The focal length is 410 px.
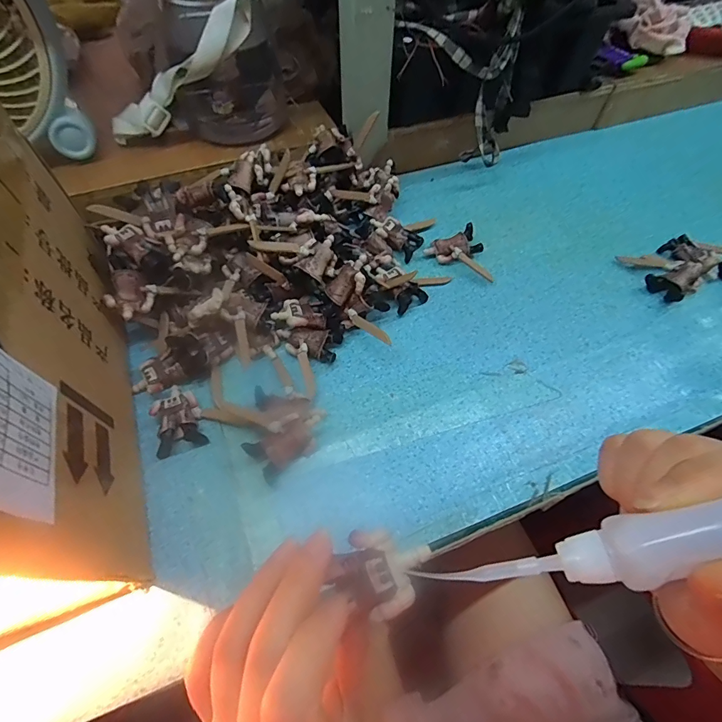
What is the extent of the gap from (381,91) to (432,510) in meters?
0.410

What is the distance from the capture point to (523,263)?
1.485ft

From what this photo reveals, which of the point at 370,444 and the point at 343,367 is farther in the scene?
the point at 343,367

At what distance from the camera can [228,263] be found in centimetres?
39.9

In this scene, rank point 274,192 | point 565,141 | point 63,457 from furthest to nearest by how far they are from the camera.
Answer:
point 565,141 > point 274,192 > point 63,457

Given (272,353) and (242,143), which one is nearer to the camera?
(272,353)

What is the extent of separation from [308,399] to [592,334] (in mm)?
284

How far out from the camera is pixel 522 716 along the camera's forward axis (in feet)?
1.277

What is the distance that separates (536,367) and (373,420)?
16.3 cm

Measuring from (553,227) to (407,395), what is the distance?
0.971ft

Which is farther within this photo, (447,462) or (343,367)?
(343,367)

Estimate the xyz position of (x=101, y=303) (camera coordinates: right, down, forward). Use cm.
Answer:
(-21.8, -4.8, 34.2)

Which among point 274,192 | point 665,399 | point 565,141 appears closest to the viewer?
point 665,399

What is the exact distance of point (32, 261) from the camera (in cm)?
25.8

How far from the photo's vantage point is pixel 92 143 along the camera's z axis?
43.6 centimetres

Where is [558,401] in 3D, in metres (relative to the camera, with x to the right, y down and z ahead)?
(0.175, 0.036, 0.362)

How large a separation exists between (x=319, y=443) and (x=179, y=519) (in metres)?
0.118

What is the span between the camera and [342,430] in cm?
34.2

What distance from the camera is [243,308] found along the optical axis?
1.184 ft

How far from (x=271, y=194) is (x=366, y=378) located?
0.717 feet

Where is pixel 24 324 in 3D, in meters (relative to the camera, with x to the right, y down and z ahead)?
(-0.186, -0.020, 0.225)

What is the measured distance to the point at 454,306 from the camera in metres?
0.419

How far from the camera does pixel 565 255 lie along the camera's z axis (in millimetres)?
463
